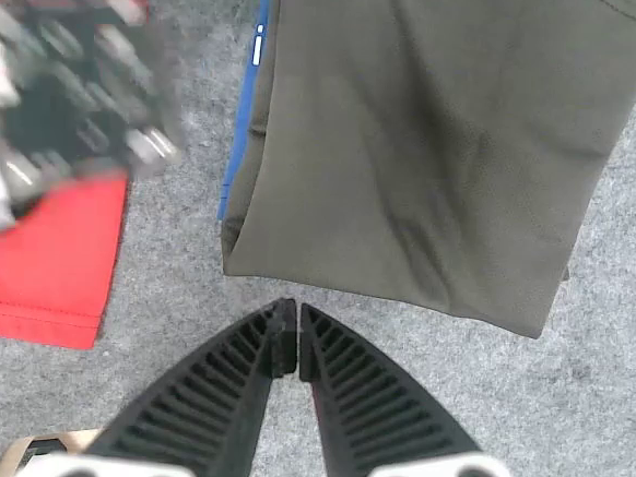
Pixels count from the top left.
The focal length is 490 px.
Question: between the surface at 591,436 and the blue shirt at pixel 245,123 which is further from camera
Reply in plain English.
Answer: Of the surface at 591,436 and the blue shirt at pixel 245,123, the one sitting further away is the surface at 591,436.

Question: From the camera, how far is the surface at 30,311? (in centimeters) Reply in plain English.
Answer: From the look of it, the surface at 30,311 is 25.5 cm from the camera.

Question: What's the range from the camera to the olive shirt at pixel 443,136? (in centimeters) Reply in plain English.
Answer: Measured from the camera, the olive shirt at pixel 443,136 is 20.6 cm away.

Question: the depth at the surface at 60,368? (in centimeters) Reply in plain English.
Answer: The distance between the lens and the surface at 60,368 is 26.2 cm.

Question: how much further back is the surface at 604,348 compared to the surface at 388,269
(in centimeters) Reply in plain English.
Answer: Relative to the camera, the surface at 604,348 is deeper than the surface at 388,269 by 8.7 cm.

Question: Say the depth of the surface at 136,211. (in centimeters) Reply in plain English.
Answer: Along the camera's viewing axis, the surface at 136,211 is 25.5 cm out.

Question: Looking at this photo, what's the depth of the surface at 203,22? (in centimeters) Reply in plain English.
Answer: The camera's distance to the surface at 203,22 comes out to 24.3 cm.

